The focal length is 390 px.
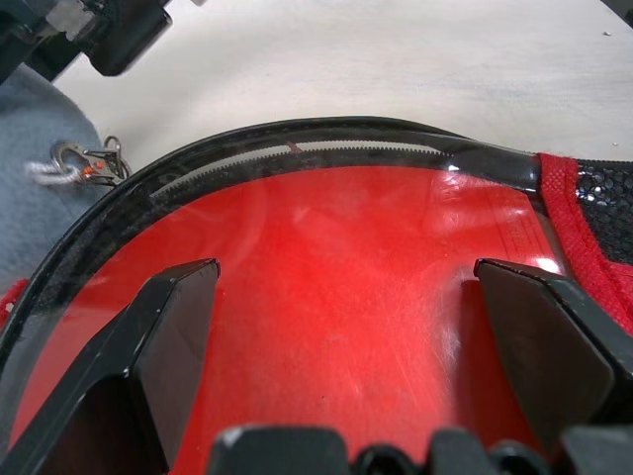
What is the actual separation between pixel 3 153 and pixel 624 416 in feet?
0.528

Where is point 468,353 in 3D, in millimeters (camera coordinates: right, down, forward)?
(37, 27, 93)

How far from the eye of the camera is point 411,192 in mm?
124

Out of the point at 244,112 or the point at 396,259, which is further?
the point at 244,112

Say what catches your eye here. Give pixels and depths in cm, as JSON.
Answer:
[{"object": "metal clip", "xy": [87, 161], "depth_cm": 13.7}]

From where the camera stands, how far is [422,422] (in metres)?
0.086

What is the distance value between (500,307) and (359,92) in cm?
15.0

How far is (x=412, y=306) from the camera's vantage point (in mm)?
102

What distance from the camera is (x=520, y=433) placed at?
8.2 centimetres

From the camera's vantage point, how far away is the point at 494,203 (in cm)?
11.8

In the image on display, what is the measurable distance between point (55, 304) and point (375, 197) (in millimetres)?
97

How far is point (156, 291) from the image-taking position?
0.242 ft

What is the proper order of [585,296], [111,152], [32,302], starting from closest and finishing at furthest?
[585,296], [32,302], [111,152]

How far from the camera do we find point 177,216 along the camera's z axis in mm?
124

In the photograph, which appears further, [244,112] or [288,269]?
[244,112]

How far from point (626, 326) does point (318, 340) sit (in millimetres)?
75

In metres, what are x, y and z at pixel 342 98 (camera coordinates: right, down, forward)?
(0.014, -0.074, 0.203)

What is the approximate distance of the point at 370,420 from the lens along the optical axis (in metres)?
0.087
